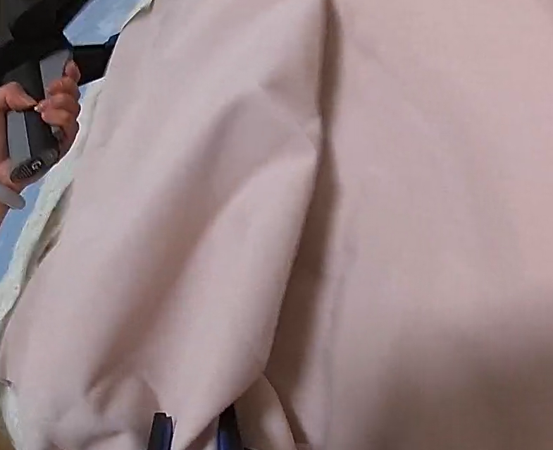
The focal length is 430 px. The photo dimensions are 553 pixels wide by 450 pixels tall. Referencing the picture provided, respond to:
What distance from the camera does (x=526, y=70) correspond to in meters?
0.129

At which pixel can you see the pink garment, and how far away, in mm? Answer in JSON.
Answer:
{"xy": [444, 163], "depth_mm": 135}

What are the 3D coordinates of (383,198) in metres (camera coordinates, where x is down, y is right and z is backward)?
(-0.010, 0.035, -0.141)

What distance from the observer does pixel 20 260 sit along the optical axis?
42.5 centimetres

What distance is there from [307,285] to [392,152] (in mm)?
55

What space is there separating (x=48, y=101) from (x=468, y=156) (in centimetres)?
30.2

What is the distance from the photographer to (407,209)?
0.135 meters

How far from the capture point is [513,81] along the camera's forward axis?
13.1cm

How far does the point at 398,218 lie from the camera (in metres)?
0.136

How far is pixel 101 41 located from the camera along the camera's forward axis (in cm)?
66.0

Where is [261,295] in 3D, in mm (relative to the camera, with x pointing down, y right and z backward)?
(19, -4, -118)

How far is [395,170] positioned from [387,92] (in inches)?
1.42

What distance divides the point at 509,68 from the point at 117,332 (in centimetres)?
16.4

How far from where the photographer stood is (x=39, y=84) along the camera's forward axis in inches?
12.21

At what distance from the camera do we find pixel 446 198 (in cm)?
13.0
